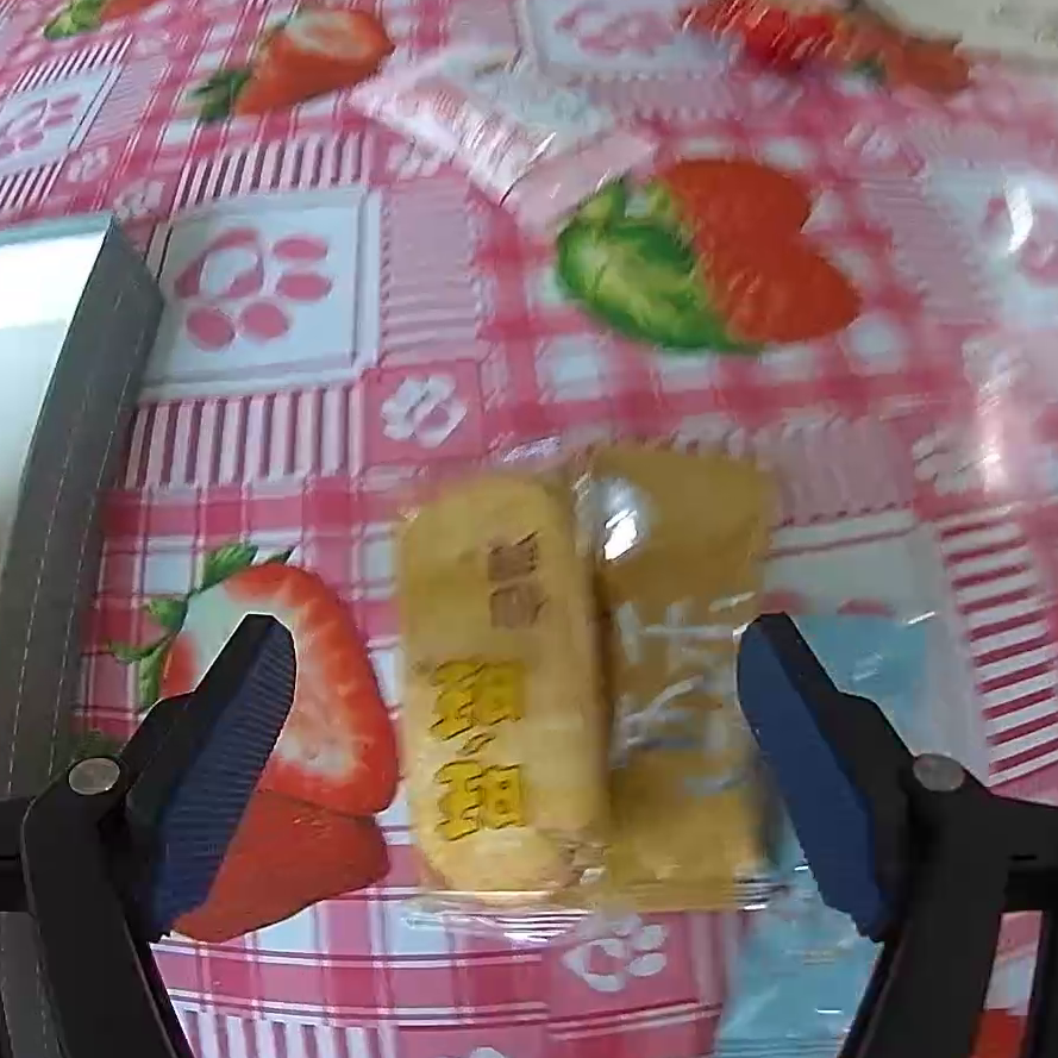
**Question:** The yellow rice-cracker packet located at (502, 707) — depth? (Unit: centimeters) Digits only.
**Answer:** 12.2

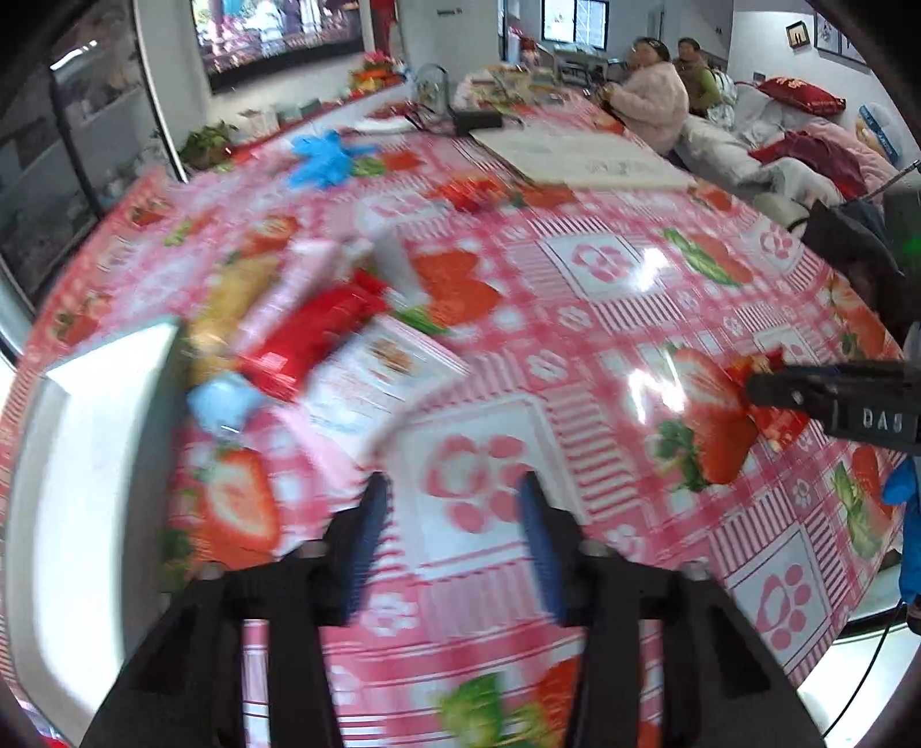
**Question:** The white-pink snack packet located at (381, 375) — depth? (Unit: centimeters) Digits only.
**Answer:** 14.9

